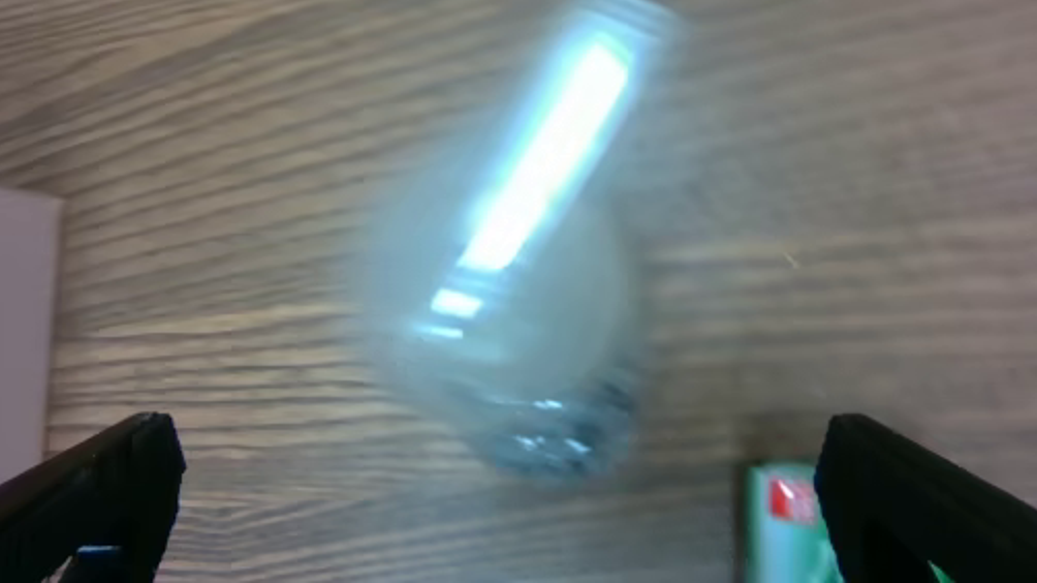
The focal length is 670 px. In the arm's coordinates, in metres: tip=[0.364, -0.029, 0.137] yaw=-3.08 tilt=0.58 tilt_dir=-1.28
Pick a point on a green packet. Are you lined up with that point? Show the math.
Green packet: pixel (796, 532)
Going straight down, the gripper lands at: (552, 363)
Offset right in the image ≈ 0.075 m
Offset up in the image ≈ -0.047 m
Image right, in the arm's axes = (cos(yaw), sin(yaw)) = (cos(-3.08), sin(-3.08)) = (-0.998, -0.062)
Image up, in the arm's axes = (-sin(yaw), cos(yaw)) = (0.062, -0.998)
Move = offset right × image right + offset up × image up = 0.075 × (-0.998, -0.062) + (-0.047) × (0.062, -0.998) = (-0.078, 0.042) m
New position = tip + move = (0.364, -0.029) + (-0.078, 0.042) = (0.286, 0.013) m
Length of the move = √((-0.078)² + 0.042²) = 0.089 m
Lined up (within 0.02 m)? 0.089 ≥ 0.02, so no
